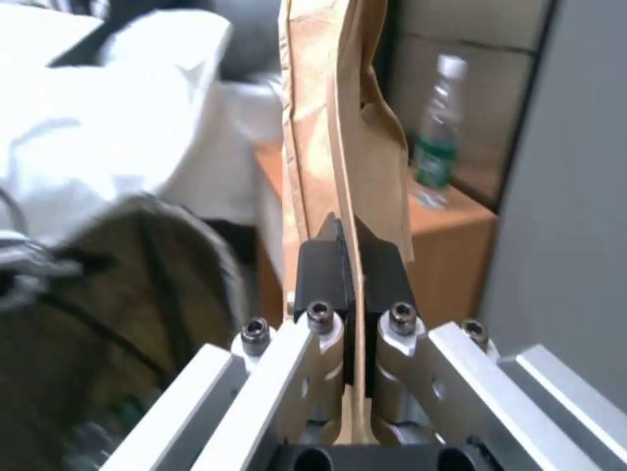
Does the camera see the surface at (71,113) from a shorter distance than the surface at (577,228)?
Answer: no
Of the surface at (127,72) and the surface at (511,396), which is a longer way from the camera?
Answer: the surface at (127,72)
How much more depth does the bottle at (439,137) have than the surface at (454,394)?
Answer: 0.435 m
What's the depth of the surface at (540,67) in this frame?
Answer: 0.461 m
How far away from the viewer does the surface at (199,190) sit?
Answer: 0.719 m
